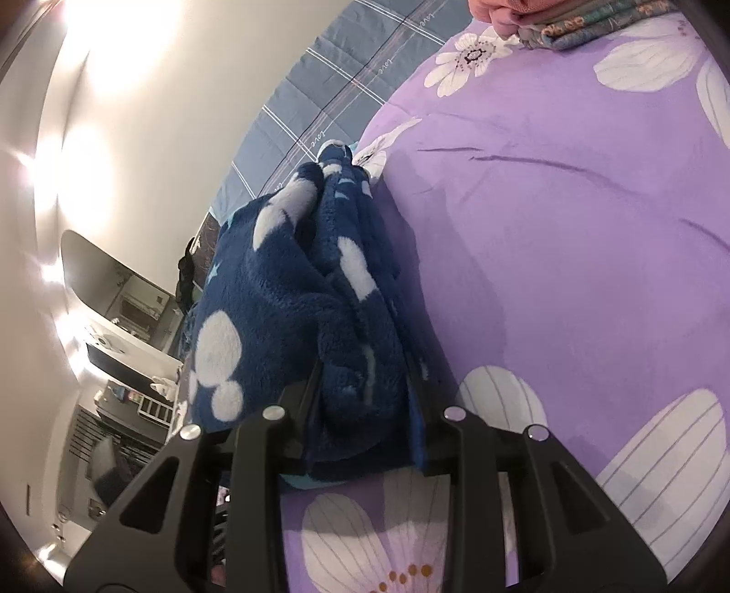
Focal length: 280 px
| deeper object, the spot at pixel (x=164, y=470) vs the spot at pixel (x=213, y=365) | the spot at pixel (x=213, y=365) |
| camera range to the spot at pixel (x=352, y=506) | 4.6 inches |
| lens-to-spot at pixel (x=388, y=413) distance | 3.7 inches |
| camera proximity the spot at pixel (x=409, y=516) vs the spot at pixel (x=510, y=90) | the spot at pixel (x=409, y=516) |
| the spot at pixel (x=278, y=329) range from camera | 4.4 inches |
| true distance the spot at pixel (x=409, y=516) to the spot at pixel (x=164, y=470) | 3.8 inches |
